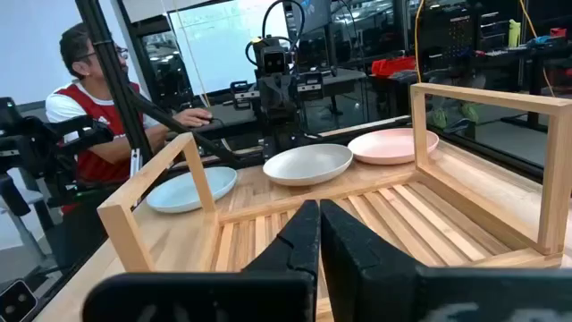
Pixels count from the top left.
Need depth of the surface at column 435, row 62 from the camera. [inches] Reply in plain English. The camera sees the surface at column 435, row 62 at a depth of 84.1 in.
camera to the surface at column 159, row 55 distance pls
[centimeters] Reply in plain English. The range from the camera to the surface at column 159, row 55 is 319.9 cm.
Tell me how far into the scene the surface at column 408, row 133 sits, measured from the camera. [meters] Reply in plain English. Along the camera's viewing axis, the surface at column 408, row 133 is 0.722 m out.
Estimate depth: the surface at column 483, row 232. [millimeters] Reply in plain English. Along the camera's viewing axis, the surface at column 483, row 232 is 358 mm out.
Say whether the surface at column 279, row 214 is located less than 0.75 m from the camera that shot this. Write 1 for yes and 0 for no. 1
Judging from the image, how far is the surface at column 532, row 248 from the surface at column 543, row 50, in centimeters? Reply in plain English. A straight line from the surface at column 532, row 248 to the surface at column 543, row 50 would be 287.1 cm long.
